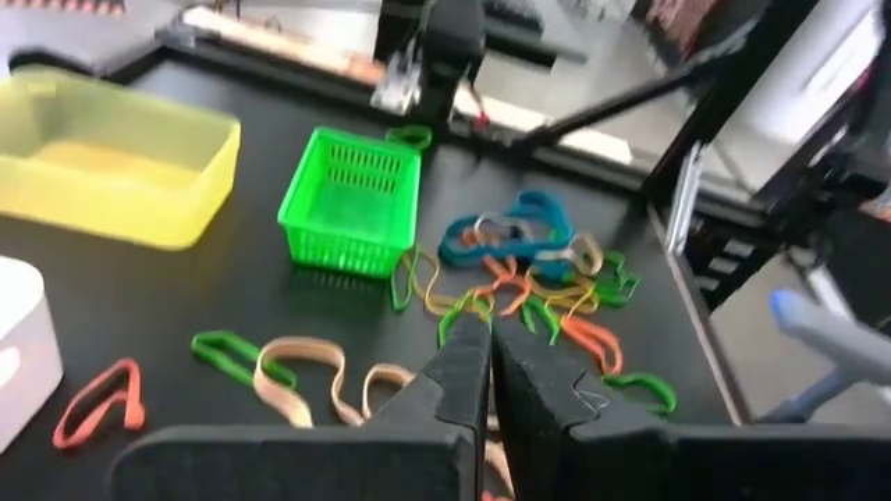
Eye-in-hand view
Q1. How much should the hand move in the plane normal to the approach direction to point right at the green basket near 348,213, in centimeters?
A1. 11.7 cm to the left, 6.5 cm down

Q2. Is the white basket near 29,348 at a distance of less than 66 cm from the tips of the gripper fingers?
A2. yes

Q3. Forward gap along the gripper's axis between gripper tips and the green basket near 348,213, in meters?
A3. 0.360 m

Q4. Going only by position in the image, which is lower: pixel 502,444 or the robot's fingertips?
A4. pixel 502,444

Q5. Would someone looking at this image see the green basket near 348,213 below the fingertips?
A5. no

